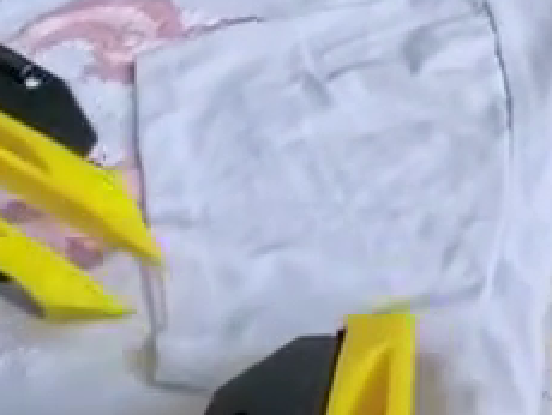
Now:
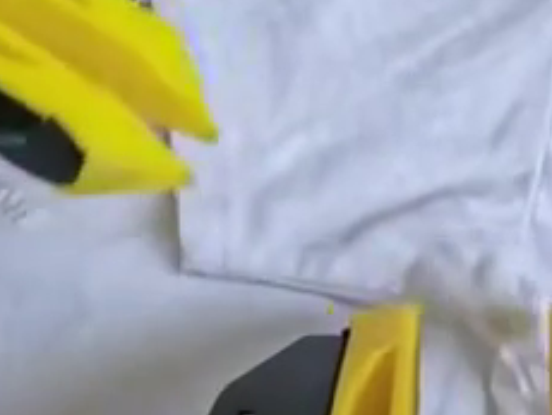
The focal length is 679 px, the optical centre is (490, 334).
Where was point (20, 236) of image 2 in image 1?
[31, 384]
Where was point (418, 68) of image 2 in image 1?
[375, 203]
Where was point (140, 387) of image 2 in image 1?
out of view
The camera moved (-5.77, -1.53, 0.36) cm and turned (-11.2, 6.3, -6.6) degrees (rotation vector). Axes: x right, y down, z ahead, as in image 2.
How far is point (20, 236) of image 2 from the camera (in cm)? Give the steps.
Same point in image 1: (31, 384)
Lens distortion: too large to triangulate
Depth by eye ≈ 29.6 cm
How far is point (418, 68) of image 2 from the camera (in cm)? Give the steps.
Same point in image 1: (375, 203)
Lens distortion: too large to triangulate
Depth by eye ≈ 36.7 cm
